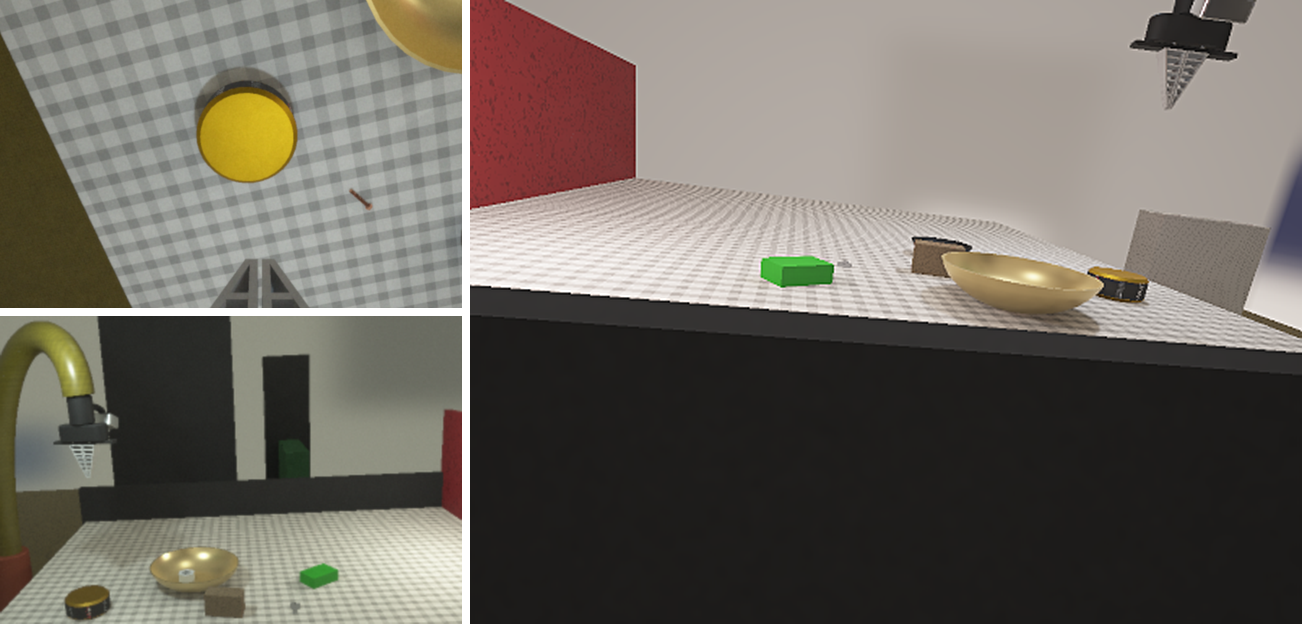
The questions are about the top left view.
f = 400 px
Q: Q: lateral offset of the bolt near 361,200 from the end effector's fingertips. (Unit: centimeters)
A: right by 9.9 centimeters
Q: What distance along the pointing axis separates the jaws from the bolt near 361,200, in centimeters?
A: 25.3 centimeters
